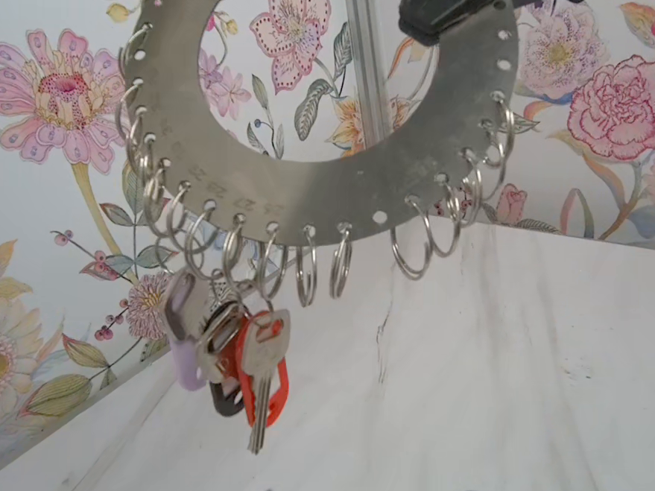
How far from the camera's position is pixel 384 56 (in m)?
0.873

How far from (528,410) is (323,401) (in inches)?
7.73

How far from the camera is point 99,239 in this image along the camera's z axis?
2.034ft

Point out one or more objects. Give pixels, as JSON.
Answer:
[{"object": "keys", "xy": [250, 347]}, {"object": "keyring", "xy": [326, 183]}, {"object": "orange-red fob", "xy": [272, 401]}, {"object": "lilac tag", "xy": [186, 351]}]

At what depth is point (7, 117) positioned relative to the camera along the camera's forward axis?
0.535m

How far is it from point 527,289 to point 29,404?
1.912 ft

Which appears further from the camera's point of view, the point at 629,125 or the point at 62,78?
the point at 629,125

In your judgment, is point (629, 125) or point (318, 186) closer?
point (318, 186)

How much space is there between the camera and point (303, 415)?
1.629 feet

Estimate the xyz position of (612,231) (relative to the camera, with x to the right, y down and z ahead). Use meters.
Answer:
(0.433, -0.021, 0.725)

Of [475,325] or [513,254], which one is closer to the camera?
[475,325]

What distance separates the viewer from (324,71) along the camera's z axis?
0.840m

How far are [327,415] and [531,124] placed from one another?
20.48 inches

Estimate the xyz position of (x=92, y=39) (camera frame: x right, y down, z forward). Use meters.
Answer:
(-0.258, -0.216, 0.581)

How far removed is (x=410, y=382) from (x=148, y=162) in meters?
0.393

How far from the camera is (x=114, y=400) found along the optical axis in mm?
578

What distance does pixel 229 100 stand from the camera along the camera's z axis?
2.382ft

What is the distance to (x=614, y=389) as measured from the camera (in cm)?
44.1
